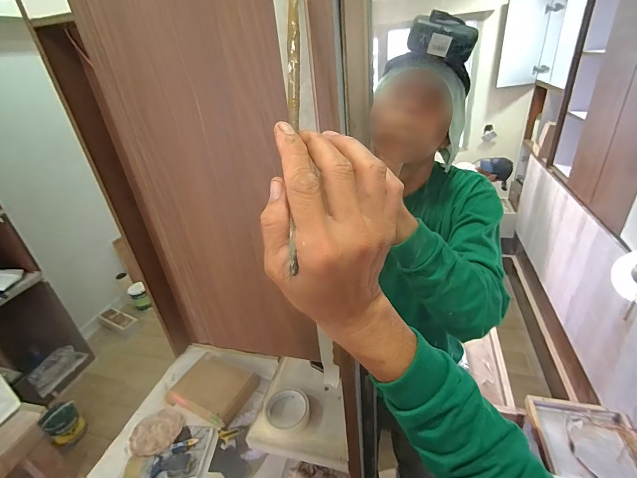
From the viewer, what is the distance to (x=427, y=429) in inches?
10.68

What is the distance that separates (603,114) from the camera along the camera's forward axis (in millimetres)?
1703

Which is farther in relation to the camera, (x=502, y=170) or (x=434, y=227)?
(x=502, y=170)

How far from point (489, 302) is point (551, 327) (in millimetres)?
2179

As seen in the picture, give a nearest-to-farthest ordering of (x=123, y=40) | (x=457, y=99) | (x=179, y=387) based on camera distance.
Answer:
(x=123, y=40) < (x=457, y=99) < (x=179, y=387)

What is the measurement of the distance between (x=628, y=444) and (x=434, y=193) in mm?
1453

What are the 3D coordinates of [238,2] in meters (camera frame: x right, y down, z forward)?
(-0.065, -0.190, 0.265)

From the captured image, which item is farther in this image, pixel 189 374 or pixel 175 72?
pixel 189 374

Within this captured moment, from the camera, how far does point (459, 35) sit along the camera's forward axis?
0.510m

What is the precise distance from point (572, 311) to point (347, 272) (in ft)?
7.402

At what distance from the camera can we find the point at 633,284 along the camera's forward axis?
89.3 centimetres

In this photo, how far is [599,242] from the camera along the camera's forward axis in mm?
1661

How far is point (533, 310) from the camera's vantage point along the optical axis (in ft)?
7.936

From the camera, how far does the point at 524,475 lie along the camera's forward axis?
0.261m

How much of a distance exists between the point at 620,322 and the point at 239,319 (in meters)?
1.692

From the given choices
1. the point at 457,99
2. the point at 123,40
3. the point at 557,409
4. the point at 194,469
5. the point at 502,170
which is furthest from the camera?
the point at 502,170

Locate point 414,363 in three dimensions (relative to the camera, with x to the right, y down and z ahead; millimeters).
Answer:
(77, 100, 263)

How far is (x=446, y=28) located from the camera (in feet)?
1.653

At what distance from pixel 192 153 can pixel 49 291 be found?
104.83 inches

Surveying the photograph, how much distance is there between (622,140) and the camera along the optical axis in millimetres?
1533

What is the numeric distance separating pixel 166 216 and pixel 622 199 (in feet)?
6.372

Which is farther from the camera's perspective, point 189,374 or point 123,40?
point 189,374

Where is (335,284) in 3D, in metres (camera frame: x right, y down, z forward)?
(0.011, 0.030, 0.215)
